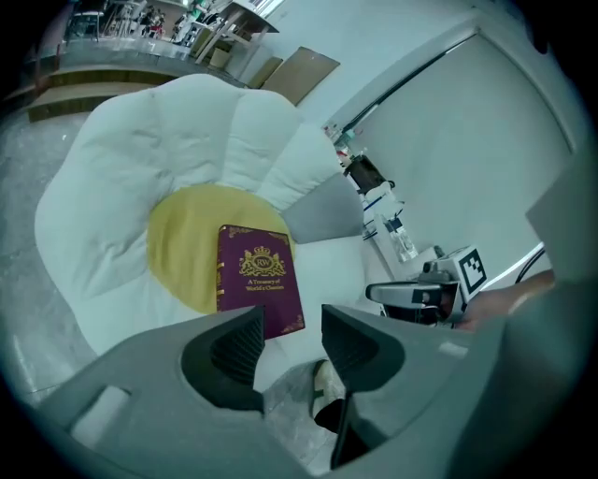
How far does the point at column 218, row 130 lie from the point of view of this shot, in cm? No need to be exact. 32 cm.
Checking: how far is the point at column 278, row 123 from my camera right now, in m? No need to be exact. 0.41 m.
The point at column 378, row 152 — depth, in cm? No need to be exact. 96 cm.
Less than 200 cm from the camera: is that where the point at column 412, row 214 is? Yes.
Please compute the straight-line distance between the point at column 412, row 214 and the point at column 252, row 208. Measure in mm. 1147 mm.
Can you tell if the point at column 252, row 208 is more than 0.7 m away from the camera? No.
